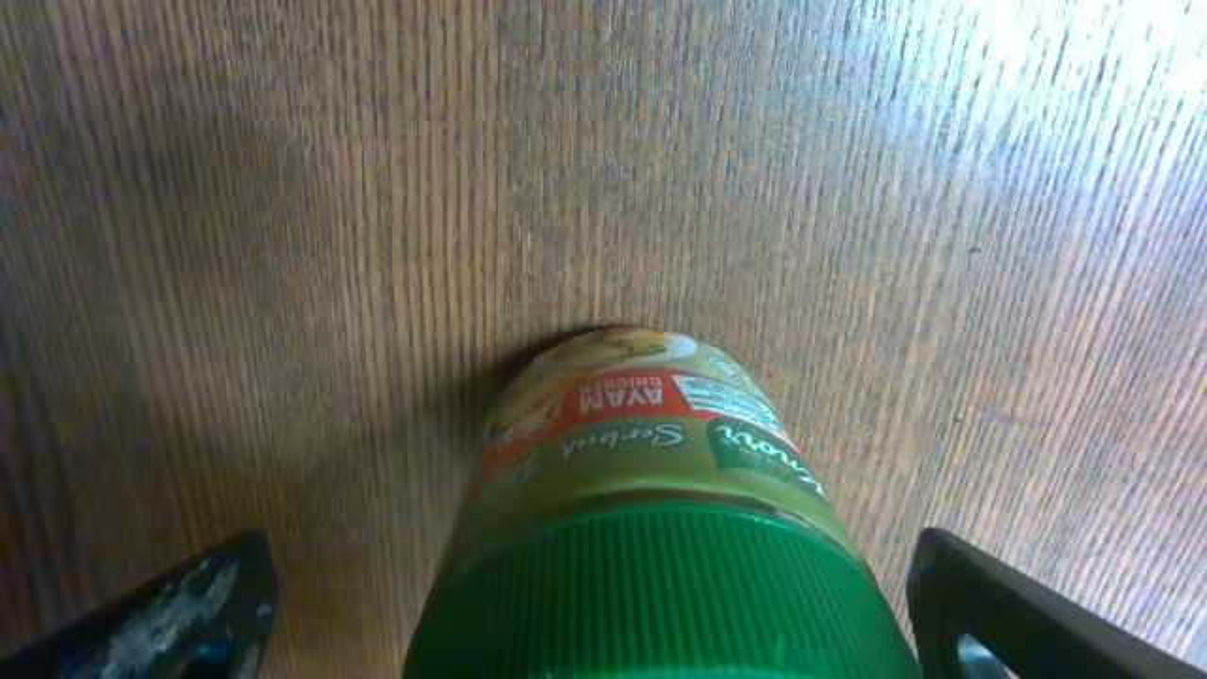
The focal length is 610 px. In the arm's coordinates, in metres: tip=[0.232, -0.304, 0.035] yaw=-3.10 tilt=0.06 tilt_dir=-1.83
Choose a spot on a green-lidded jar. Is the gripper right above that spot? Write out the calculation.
Green-lidded jar: at (642, 425)
Where the gripper would land: (595, 419)
Error right in the picture: about 0.007 m
Error up in the picture: about 0.025 m
Picture right, in the arm's axes = (cos(yaw), sin(yaw)) = (cos(-3.10), sin(-3.10)) = (-0.999, -0.042)
Picture up, in the arm's axes = (-sin(yaw), cos(yaw)) = (0.042, -0.999)
Move = error right * picture right + error up * picture up = 0.007 * (-0.999, -0.042) + 0.025 * (0.042, -0.999) = (-0.006, -0.025) m
New position = tip + move = (0.232, -0.304) + (-0.006, -0.025) = (0.226, -0.329) m
Length of the move = sqrt((-0.006)^2 + (-0.025)^2) = 0.026 m
Lined up (within 0.02 m)? 0.026 >= 0.02, so no
